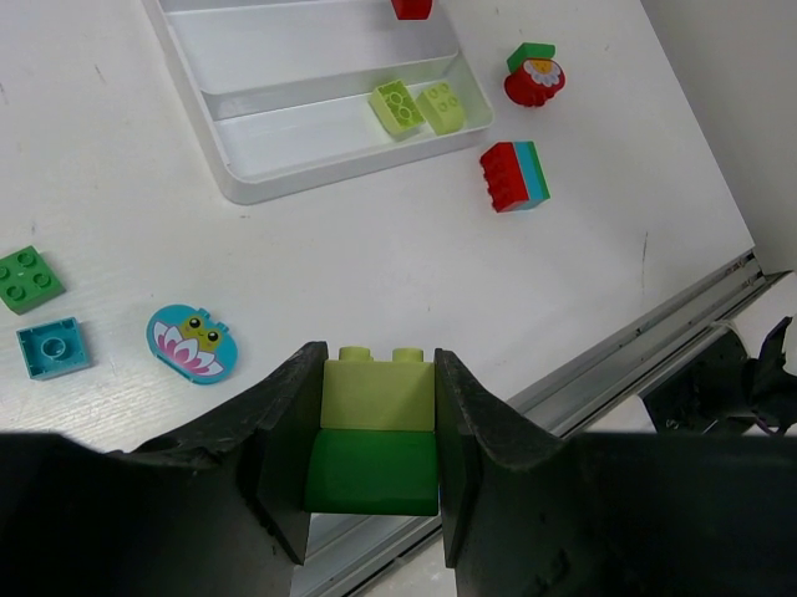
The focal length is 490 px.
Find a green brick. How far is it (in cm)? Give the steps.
Position in the image: (364, 472)
Edge pixels: (371, 514), (373, 432)
Size in the image = √((373 − 371)² + (514 − 432)²) = 82 px
True size ≈ 2.0 cm
Distance from the camera = focal length × true size ÷ size in the image = 490 × 2.0 ÷ 82 = 12.0 cm
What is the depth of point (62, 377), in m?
0.320
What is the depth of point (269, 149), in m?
0.414
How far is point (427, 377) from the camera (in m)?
0.138
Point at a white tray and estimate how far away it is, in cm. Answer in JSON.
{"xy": [275, 77], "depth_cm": 43.1}
